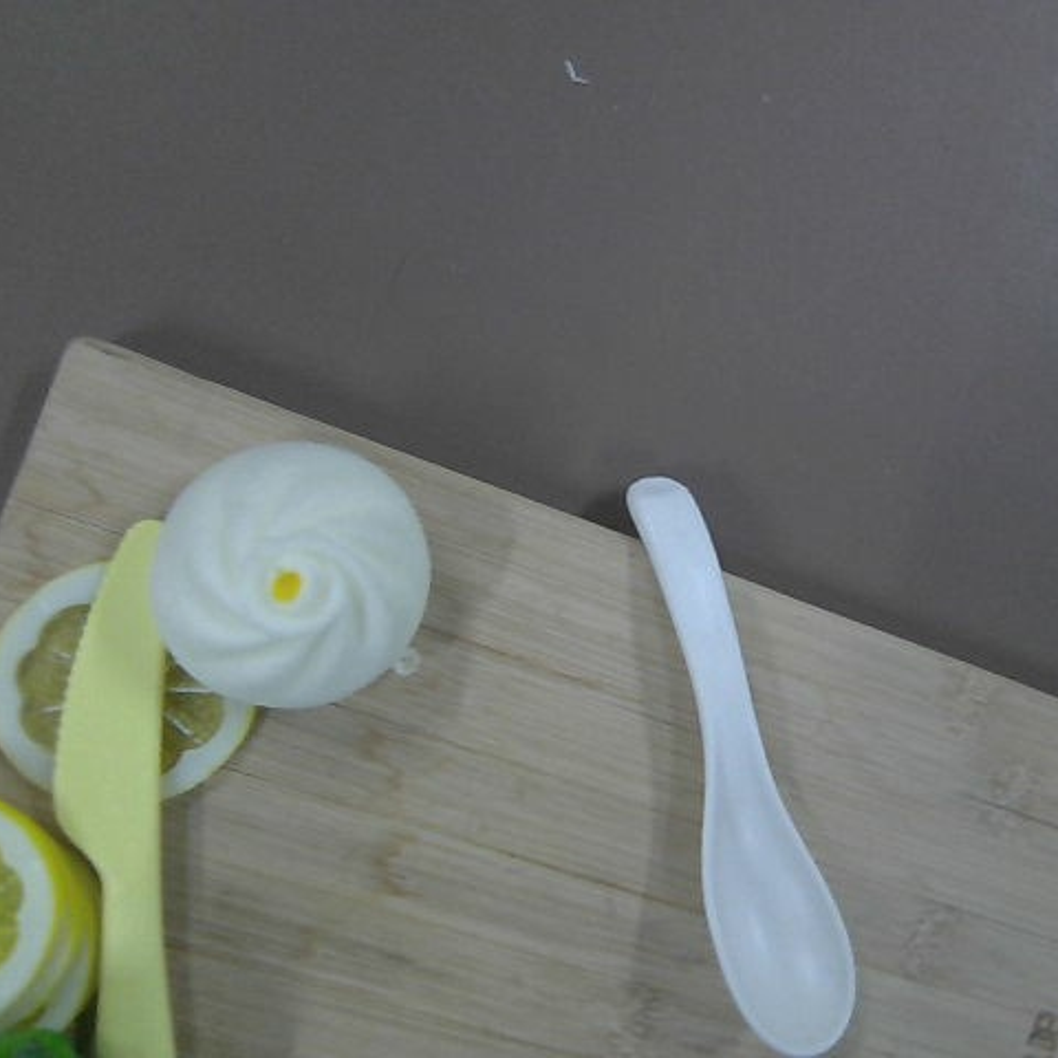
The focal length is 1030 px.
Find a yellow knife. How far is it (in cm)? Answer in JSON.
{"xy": [111, 721], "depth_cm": 22.3}
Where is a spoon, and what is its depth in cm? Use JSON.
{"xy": [772, 913], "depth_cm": 25.2}
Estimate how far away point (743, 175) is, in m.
0.270
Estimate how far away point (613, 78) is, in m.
0.262
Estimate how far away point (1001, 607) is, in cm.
29.0
